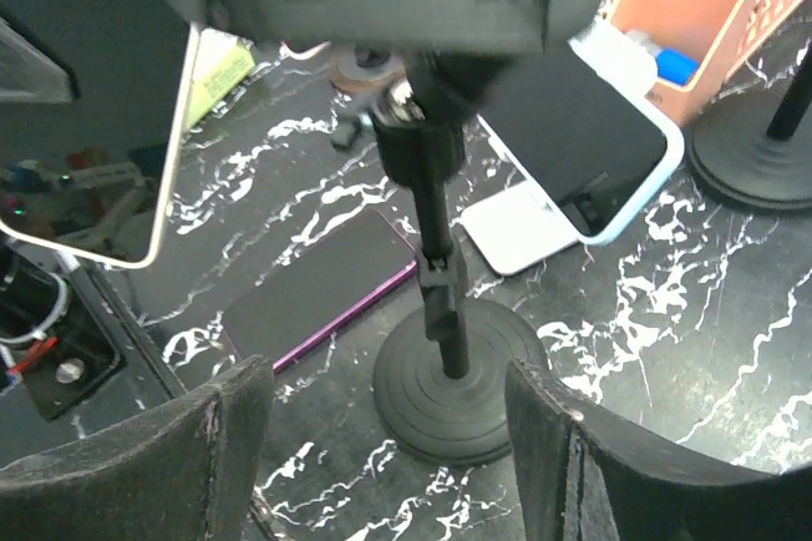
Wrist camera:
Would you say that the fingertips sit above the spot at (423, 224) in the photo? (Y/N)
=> N.
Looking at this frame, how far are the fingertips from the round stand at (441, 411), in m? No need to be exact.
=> 0.19 m.
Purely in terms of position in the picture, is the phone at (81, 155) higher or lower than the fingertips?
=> Higher.
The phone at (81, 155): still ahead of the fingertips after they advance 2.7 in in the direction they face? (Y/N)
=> Y.
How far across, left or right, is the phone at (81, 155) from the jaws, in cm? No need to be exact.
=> Left 14 cm.
